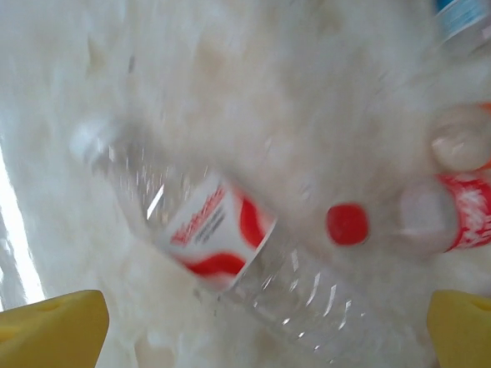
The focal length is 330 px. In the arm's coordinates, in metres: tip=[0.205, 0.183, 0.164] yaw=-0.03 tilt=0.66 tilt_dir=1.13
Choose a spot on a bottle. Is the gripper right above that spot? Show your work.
Bottle: pixel (184, 206)
Spot straight below the gripper: (218, 271)
Offset right in the image ≈ -0.019 m
Offset up in the image ≈ 0.035 m
Image right, in the arm's axes = (cos(yaw), sin(yaw)) = (cos(-0.03), sin(-0.03)) = (1.000, -0.030)
Image up, in the arm's axes = (-sin(yaw), cos(yaw)) = (0.030, 1.000)
Move = offset right × image right + offset up × image up = -0.019 × (1.000, -0.030) + 0.035 × (0.030, 1.000) = (-0.018, 0.036) m
Target = tip + move = (0.205, 0.183) + (-0.018, 0.036) = (0.187, 0.219) m
Length of the move = √((-0.018)² + 0.036²) = 0.040 m
Lined up (within 0.02 m)? 0.040 ≥ 0.02, so no
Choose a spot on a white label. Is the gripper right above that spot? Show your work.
White label: pixel (219, 230)
Spot straight below the gripper: (218, 271)
Offset right in the image ≈ -0.001 m
Offset up in the image ≈ 0.023 m
Image right, in the arm's axes = (cos(yaw), sin(yaw)) = (cos(-0.03), sin(-0.03)) = (1.000, -0.030)
Image up, in the arm's axes = (-sin(yaw), cos(yaw)) = (0.030, 1.000)
Move = offset right × image right + offset up × image up = -0.001 × (1.000, -0.030) + 0.023 × (0.030, 1.000) = (0.000, 0.023) m
Target = tip + move = (0.205, 0.183) + (0.000, 0.023) = (0.205, 0.206) m
Length of the move = √(0.000² + 0.023²) = 0.023 m
Lined up (within 0.02 m)? 0.023 ≥ 0.02, so no
